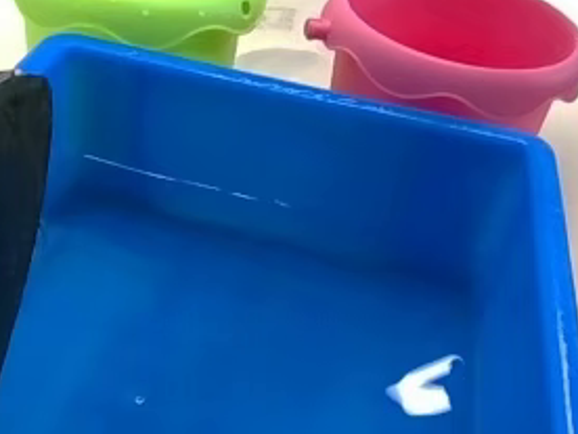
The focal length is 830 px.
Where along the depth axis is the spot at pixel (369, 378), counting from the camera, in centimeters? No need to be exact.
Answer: The spot at pixel (369, 378) sits about 28 cm away.
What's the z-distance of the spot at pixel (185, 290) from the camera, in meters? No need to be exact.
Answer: It's roughly 0.30 m from the lens.
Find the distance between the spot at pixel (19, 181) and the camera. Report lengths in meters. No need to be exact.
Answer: The spot at pixel (19, 181) sits about 0.08 m away.
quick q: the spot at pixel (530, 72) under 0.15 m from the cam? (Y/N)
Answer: N
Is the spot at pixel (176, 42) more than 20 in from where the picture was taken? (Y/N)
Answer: N
